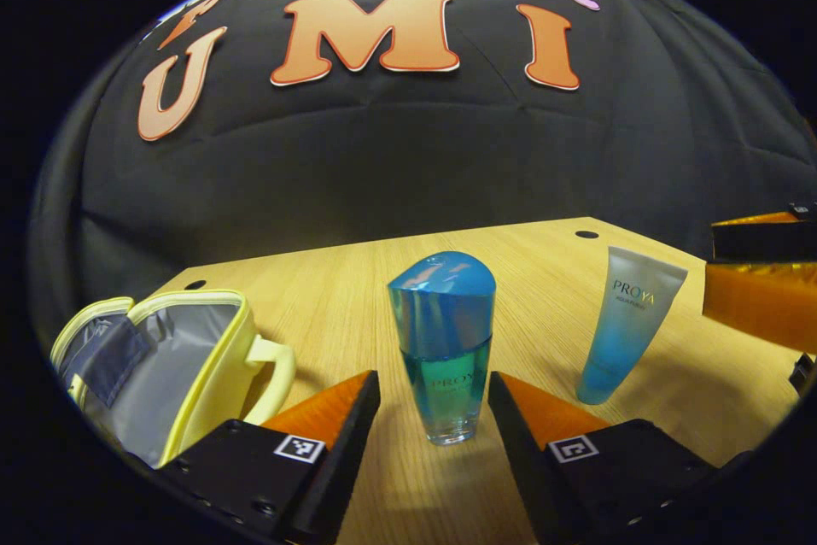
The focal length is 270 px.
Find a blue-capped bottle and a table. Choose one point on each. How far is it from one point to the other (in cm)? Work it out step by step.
Blue-capped bottle: pixel (442, 348), depth ≈ 10.1 cm
Table: pixel (368, 288), depth ≈ 38.6 cm
Difference across the image ≈ 10.0 cm
Depth difference = 38.6 - 10.1 = 28.5 cm
Total distance = √(difference across the image² + depth difference²) = √(10.0² + 28.5²) = 30.2 cm
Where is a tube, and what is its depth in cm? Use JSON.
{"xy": [625, 321], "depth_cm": 14.0}
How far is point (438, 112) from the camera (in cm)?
49.1
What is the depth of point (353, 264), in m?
0.477
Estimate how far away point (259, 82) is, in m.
0.354
